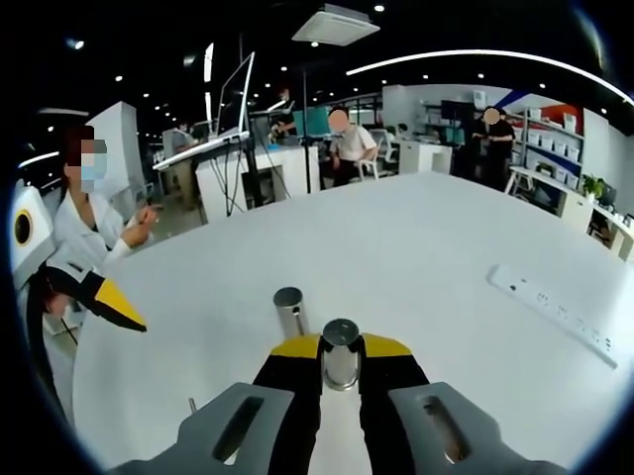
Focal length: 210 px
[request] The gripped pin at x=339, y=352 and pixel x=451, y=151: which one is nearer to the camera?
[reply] gripped pin at x=339, y=352
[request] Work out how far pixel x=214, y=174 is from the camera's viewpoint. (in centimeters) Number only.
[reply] 150.8
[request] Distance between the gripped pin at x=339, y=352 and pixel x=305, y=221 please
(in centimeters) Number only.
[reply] 29.7
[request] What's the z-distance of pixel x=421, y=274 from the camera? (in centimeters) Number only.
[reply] 23.5
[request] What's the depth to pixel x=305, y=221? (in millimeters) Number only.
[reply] 379
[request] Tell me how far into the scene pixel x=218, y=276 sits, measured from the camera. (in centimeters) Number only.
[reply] 24.6
